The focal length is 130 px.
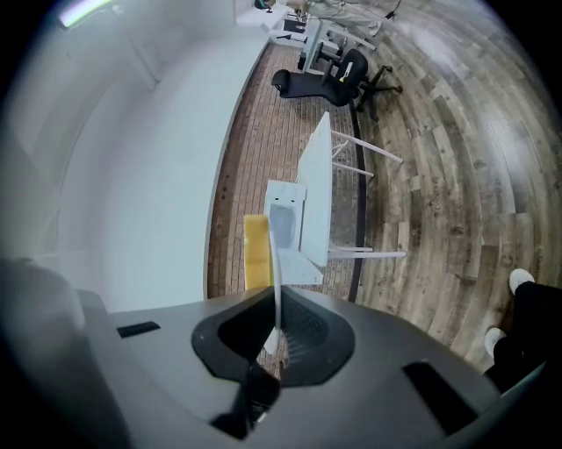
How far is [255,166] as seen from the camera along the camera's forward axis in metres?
1.114

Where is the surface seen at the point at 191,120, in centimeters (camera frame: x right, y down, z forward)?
(-83.6, -96.9, 91.6)

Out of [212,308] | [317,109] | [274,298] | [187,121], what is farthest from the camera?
[317,109]

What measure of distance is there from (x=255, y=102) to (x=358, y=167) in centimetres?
133.3

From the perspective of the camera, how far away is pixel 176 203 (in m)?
0.886

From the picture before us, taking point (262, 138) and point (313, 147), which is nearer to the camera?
point (313, 147)

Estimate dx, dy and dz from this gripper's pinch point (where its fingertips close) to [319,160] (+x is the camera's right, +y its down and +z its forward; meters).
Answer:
(0.210, -0.389, 0.549)

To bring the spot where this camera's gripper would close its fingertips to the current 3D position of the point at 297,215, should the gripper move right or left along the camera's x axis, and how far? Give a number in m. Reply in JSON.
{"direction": "right", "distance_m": 0.111}

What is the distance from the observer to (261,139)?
112.9cm

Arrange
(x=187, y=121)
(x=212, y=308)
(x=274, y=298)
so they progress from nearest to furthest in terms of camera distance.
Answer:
(x=212, y=308), (x=274, y=298), (x=187, y=121)

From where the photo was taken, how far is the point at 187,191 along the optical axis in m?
0.902

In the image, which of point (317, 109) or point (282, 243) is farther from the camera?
point (317, 109)

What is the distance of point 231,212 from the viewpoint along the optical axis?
42.39 inches

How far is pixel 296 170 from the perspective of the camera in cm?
115.4

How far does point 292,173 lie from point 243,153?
484 mm

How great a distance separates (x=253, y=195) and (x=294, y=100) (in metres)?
1.237

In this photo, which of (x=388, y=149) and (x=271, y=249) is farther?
(x=388, y=149)

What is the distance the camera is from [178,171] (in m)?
0.895

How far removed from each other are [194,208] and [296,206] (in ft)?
2.496

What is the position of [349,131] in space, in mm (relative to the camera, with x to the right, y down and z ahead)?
(786, -1076, 1258)

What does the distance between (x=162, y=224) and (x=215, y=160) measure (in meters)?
0.674

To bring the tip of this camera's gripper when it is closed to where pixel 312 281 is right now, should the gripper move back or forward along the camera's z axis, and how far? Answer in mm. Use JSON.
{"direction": "forward", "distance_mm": 363}

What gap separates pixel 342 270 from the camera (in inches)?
45.86

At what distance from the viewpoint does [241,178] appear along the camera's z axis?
1.096m

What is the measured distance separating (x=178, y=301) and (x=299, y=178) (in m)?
1.430

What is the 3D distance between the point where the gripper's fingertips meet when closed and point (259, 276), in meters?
0.014

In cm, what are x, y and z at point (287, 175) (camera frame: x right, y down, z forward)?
(5.7, -42.8, 114.3)
